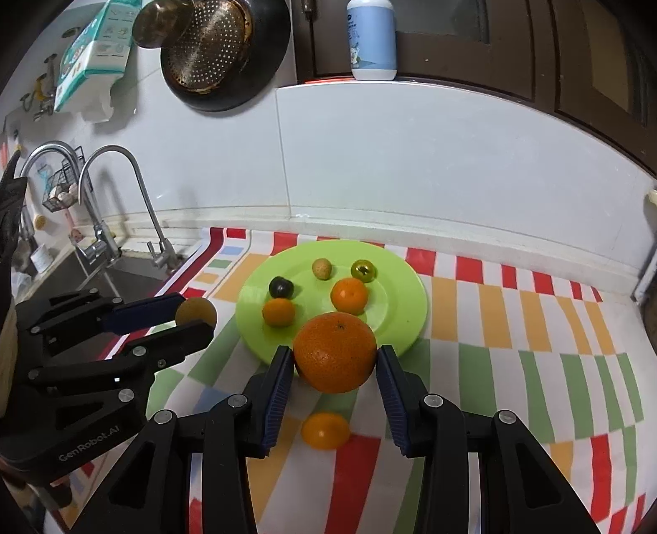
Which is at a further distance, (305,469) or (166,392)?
(166,392)

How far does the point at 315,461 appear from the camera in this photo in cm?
16.1

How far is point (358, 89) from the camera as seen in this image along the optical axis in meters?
0.26

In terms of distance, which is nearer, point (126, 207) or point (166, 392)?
point (166, 392)

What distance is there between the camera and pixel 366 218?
37.1cm

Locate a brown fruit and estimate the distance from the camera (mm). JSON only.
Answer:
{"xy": [196, 312], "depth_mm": 137}

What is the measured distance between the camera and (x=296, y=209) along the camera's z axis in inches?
15.54

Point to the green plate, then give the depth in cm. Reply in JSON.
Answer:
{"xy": [398, 322], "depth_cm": 25.8}

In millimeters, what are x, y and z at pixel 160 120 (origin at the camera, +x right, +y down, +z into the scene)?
(-309, -274, 342)

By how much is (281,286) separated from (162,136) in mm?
378

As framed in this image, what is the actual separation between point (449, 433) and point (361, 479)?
0.15 metres

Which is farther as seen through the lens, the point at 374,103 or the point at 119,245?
the point at 119,245

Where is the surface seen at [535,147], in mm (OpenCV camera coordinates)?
(266, -162, 227)

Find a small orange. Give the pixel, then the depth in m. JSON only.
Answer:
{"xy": [325, 431], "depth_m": 0.162}

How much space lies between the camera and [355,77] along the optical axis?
27.3 centimetres

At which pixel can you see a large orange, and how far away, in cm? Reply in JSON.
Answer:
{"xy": [335, 352], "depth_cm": 10.5}

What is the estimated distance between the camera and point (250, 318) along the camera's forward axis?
272mm

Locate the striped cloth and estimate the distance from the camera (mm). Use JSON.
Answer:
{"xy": [540, 330], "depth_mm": 235}

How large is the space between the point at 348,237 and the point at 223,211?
233 mm

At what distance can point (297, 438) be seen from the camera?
0.18 m

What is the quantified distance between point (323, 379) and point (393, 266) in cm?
24.2

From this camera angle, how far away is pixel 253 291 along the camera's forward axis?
0.31 metres
